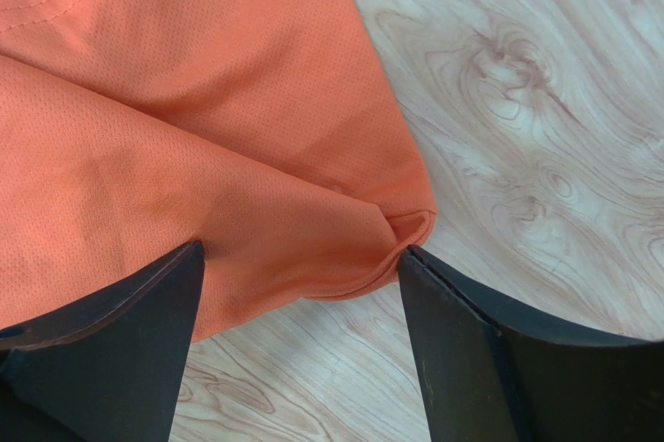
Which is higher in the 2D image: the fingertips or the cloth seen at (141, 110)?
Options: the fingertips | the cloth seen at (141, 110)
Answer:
the cloth seen at (141, 110)
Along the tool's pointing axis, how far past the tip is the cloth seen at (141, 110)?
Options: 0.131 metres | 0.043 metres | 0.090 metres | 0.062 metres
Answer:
0.043 metres
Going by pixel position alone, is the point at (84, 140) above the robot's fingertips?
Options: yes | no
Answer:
yes
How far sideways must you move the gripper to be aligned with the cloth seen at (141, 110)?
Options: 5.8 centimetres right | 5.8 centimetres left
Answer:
5.8 centimetres left
